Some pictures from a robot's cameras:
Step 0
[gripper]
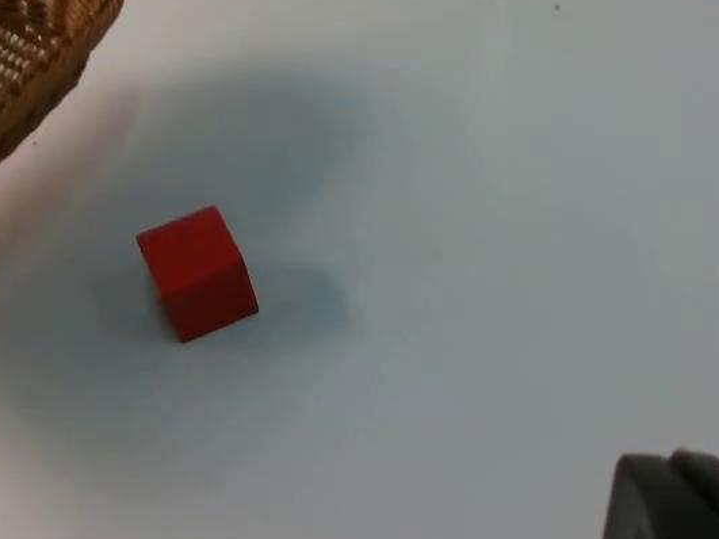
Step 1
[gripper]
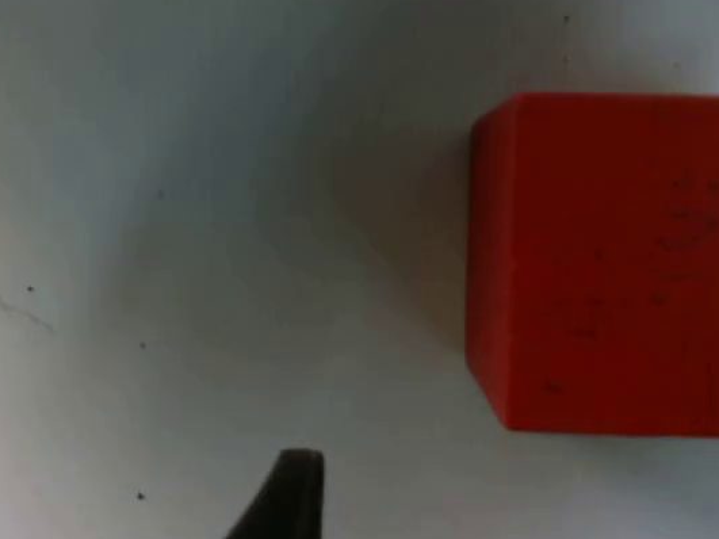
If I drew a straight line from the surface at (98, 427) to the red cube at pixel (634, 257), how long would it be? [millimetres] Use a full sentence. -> Measured point to point, the surface at (98, 427) and the red cube at pixel (634, 257) are 110 millimeters apart.
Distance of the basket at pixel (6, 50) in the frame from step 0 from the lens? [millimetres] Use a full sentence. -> The camera is separated from the basket at pixel (6, 50) in the frame from step 0 by 518 millimeters.
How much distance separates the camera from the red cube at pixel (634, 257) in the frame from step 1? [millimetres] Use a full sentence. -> Relative to the camera, the red cube at pixel (634, 257) in the frame from step 1 sits at a depth of 115 millimeters.
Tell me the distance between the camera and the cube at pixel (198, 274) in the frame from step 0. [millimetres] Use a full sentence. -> The camera's distance to the cube at pixel (198, 274) in the frame from step 0 comes out to 450 millimeters.
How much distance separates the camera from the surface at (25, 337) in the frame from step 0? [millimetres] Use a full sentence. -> Along the camera's viewing axis, the surface at (25, 337) in the frame from step 0 is 495 millimeters out.
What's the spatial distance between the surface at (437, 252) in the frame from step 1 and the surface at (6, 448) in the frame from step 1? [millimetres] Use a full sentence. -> A straight line from the surface at (437, 252) in the frame from step 1 to the surface at (6, 448) in the frame from step 1 would be 96 millimeters long.
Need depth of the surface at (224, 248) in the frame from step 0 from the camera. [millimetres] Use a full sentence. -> The camera's distance to the surface at (224, 248) in the frame from step 0 comes out to 459 millimeters.
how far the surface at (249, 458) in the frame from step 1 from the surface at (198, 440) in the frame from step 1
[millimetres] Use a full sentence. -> The surface at (249, 458) in the frame from step 1 and the surface at (198, 440) in the frame from step 1 are 11 millimeters apart.
